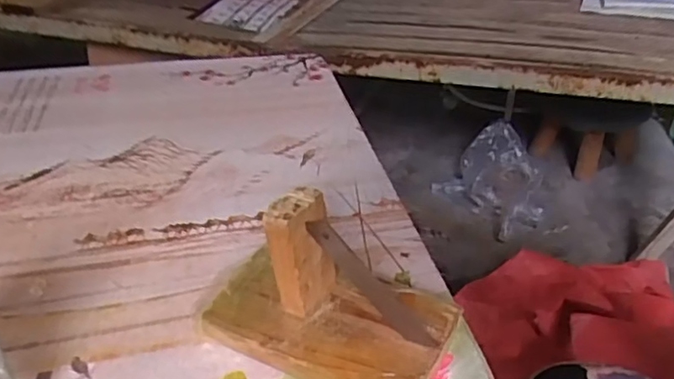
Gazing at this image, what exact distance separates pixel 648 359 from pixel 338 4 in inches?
34.20

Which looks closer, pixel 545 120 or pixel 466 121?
pixel 545 120

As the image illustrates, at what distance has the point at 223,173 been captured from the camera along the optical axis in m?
0.57

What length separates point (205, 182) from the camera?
21.69 inches

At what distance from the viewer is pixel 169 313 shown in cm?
41.6

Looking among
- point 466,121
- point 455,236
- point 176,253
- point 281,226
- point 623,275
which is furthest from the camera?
point 466,121

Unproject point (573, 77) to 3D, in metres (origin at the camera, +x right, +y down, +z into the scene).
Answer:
(0.350, -0.165, 0.878)

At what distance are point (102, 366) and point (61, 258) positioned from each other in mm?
121

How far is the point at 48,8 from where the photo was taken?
1.37 metres

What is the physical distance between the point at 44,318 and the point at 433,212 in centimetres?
89.0

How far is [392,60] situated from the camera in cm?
101.5

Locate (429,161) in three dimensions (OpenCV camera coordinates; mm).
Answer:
(209, -61, 1354)

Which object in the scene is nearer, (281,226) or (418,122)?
(281,226)

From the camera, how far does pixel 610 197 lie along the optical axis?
48.04 inches

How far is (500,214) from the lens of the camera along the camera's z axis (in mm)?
1178

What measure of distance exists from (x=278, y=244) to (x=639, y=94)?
27.84 inches

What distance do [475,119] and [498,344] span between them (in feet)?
2.67

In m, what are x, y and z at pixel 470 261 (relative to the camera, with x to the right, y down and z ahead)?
(0.248, 0.134, 1.114)

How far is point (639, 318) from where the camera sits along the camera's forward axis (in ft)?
2.93

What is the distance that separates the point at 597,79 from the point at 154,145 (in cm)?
62.4

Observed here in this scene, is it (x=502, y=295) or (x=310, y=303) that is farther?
(x=502, y=295)

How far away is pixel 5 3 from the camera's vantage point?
4.368 ft

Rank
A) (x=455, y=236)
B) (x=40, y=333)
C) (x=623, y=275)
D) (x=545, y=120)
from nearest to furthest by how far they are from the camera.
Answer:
(x=40, y=333) < (x=623, y=275) < (x=455, y=236) < (x=545, y=120)
